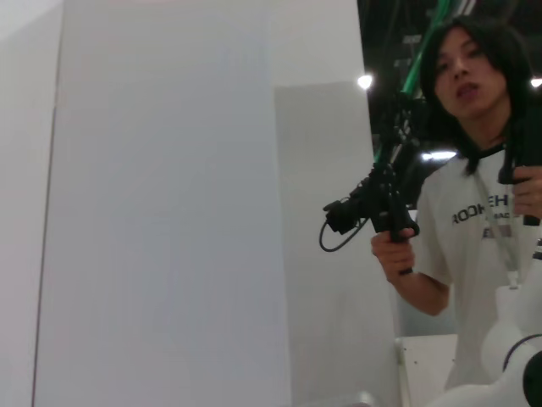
Q1. Find the depth of the surface at (384,281).
[1] 347.0 cm [2] 246.7 cm [3] 175.4 cm
A1. [3] 175.4 cm

Q2. Which is more close to camera, the surface at (103,55) or the surface at (114,354)?
[1] the surface at (114,354) [2] the surface at (103,55)
A2. [1] the surface at (114,354)

Q3. How much distance separates the camera from the surface at (207,48)?
[1] 100.1 cm [2] 211.9 cm
A3. [1] 100.1 cm

Q4. How far away does the surface at (13,277) sit from the point where this was shot?
[1] 16.5 cm [2] 76.2 cm [3] 27.5 cm [4] 45.8 cm
A4. [2] 76.2 cm

